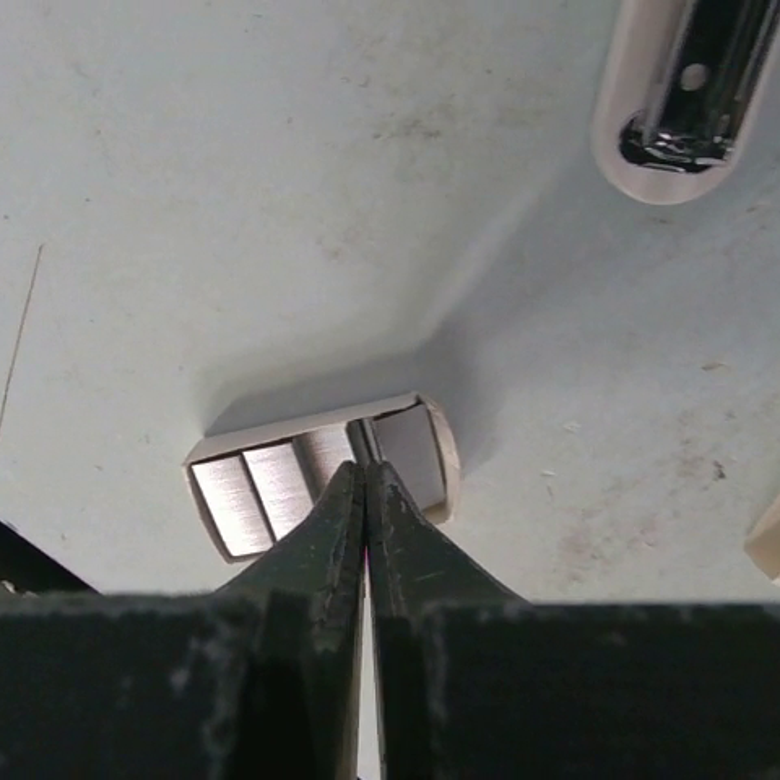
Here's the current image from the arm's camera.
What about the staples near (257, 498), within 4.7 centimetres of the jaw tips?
yes
